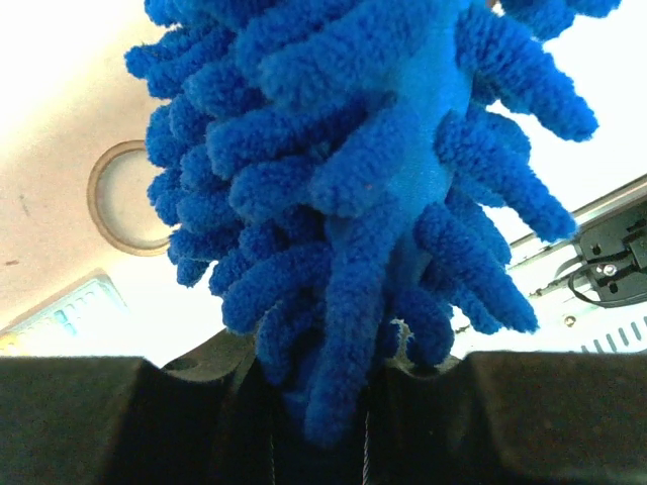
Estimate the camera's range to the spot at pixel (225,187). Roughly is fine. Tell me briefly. Approximately 9 centimeters.
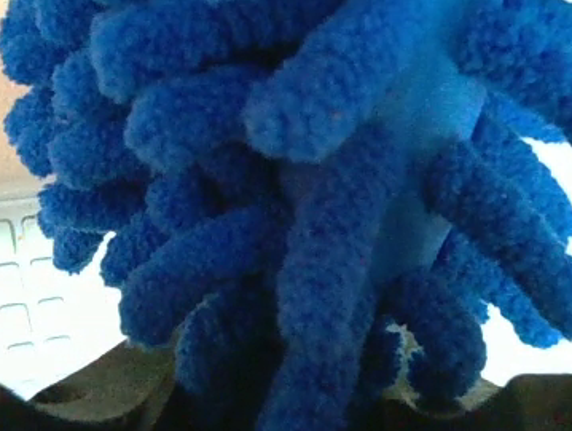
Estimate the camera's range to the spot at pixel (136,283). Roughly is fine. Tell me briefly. Approximately 8 centimeters.
